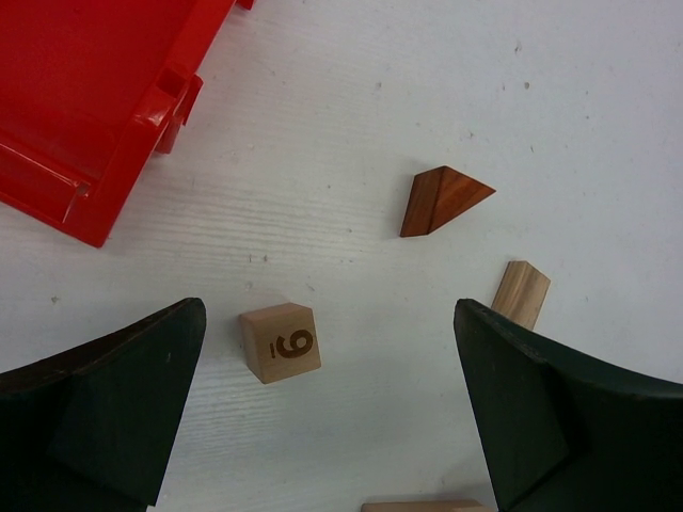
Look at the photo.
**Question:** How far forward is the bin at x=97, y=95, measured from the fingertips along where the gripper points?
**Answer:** 0.098 m

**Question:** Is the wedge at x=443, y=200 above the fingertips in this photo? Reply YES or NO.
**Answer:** YES

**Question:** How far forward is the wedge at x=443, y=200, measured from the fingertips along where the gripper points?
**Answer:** 0.101 m

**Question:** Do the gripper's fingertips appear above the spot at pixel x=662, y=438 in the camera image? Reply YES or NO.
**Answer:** YES

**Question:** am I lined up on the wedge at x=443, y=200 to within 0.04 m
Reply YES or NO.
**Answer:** NO

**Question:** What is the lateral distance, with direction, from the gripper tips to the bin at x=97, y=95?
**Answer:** left 0.104 m

